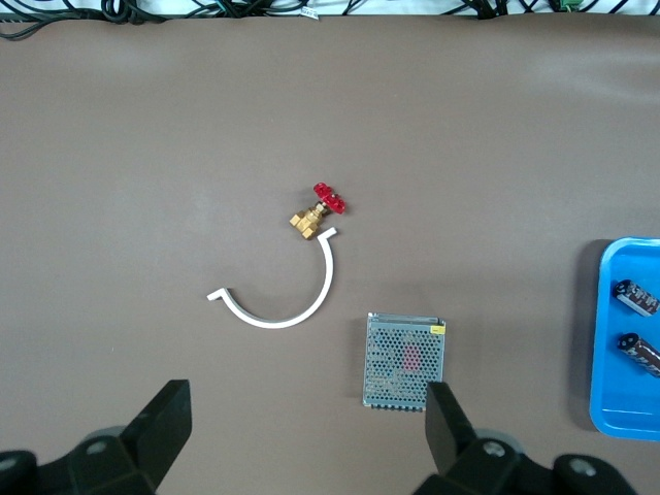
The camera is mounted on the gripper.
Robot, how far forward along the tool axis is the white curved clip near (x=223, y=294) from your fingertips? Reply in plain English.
Looking down the gripper's axis, the fingertips are behind the white curved clip near (x=223, y=294) by 0.380 m.

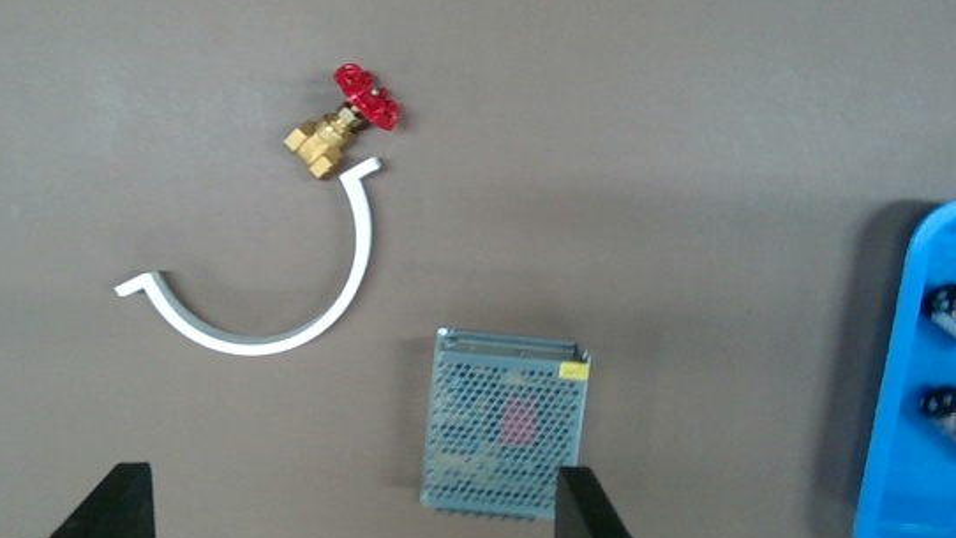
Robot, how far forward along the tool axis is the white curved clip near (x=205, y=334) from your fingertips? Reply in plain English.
Looking down the gripper's axis, the fingertips are behind the white curved clip near (x=205, y=334) by 0.303 m.

